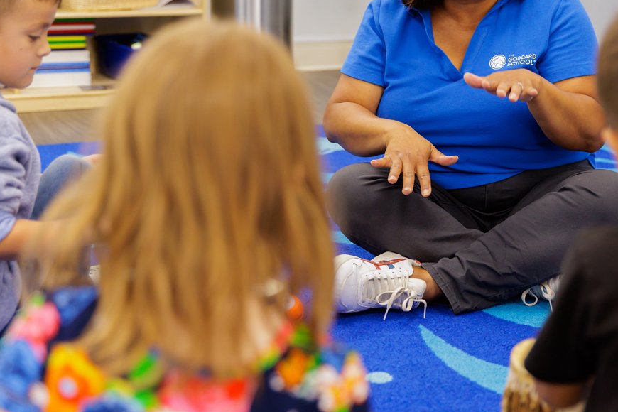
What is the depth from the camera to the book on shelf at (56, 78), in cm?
310.0
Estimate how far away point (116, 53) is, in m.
3.248
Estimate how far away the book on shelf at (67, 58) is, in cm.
310.4
